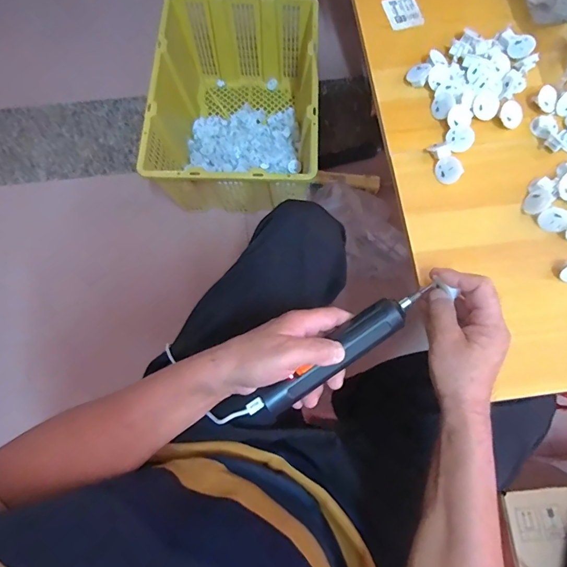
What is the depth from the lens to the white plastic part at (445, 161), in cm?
48.9
